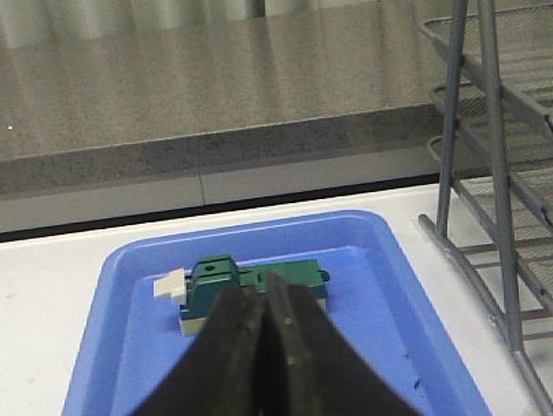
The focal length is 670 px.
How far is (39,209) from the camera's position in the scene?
0.732 meters

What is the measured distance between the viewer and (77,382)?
478 mm

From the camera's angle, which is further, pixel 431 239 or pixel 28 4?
pixel 28 4

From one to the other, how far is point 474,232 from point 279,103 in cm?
26.6

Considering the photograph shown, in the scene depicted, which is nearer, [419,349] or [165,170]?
[419,349]

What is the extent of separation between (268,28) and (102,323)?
72.6 centimetres

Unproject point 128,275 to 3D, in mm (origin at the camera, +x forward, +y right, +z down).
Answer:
(624, -137, 62)

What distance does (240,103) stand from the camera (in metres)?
0.787

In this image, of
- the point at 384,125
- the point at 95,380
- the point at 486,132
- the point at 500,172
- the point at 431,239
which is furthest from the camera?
the point at 384,125

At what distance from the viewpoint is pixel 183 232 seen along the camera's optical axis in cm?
71.6

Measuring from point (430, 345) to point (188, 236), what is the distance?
26.4cm

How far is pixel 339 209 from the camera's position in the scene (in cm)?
72.3

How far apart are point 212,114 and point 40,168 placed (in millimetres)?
195

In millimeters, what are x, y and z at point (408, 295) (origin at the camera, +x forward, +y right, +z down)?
(522, 101, 67)

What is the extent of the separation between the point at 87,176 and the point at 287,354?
0.662 metres

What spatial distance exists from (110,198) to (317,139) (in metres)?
0.235

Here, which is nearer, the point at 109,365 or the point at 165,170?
the point at 109,365

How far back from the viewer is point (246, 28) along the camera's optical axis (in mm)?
1152

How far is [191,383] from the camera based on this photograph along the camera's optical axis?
84mm

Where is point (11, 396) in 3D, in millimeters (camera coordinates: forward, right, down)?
(517, -201, 142)

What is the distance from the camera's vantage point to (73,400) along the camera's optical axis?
463 mm

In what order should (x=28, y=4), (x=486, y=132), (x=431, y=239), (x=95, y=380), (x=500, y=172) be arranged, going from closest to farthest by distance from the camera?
1. (x=500, y=172)
2. (x=95, y=380)
3. (x=486, y=132)
4. (x=431, y=239)
5. (x=28, y=4)

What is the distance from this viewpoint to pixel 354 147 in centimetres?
73.1
